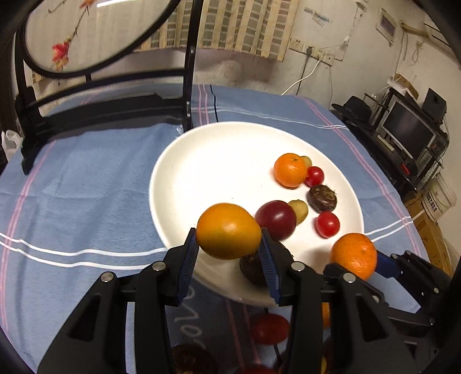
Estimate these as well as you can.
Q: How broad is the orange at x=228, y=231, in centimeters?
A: ~3.9cm
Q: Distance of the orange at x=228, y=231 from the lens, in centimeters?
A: ~9.7cm
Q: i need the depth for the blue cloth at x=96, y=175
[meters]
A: ~0.189m
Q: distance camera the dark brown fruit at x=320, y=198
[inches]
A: ~7.7in
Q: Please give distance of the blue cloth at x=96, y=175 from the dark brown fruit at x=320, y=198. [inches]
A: ~11.4in
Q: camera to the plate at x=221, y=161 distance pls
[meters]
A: ~0.234m
